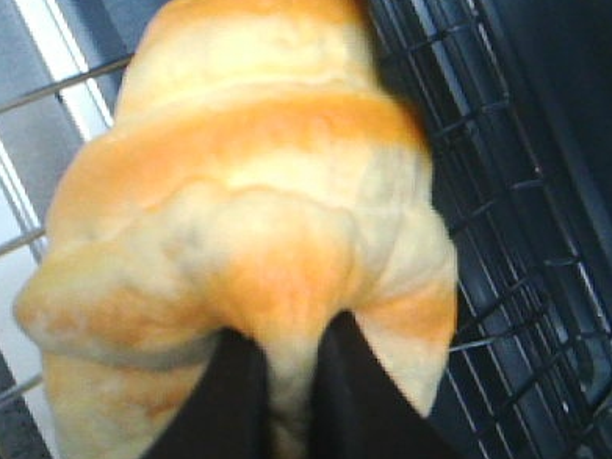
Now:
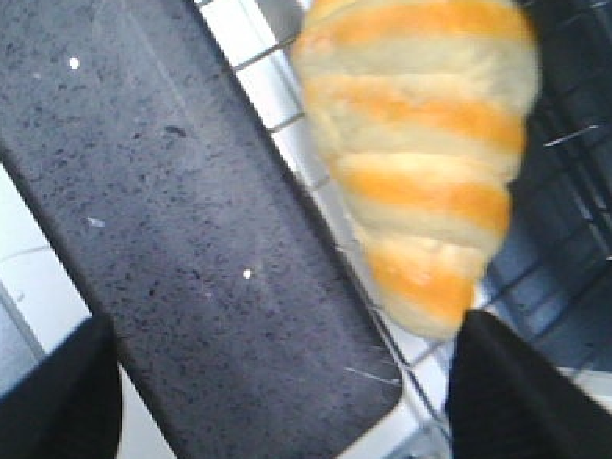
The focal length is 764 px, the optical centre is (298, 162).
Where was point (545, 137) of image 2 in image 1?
hidden
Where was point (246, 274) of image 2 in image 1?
out of view
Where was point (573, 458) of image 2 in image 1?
on the gripper
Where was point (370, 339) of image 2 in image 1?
out of view
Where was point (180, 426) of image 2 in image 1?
out of view
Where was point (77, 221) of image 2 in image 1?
out of view
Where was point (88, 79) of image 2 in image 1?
out of view
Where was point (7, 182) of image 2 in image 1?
out of view
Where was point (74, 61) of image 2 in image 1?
out of view
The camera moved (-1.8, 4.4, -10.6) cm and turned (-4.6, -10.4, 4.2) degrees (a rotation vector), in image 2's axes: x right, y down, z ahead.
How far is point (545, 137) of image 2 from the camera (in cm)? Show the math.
In image 1: hidden, so can't triangulate
Depth by eye ≈ 33.9 cm
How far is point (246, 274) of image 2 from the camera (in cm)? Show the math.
In image 1: out of view, so can't triangulate
Depth by eye ≈ 31.1 cm
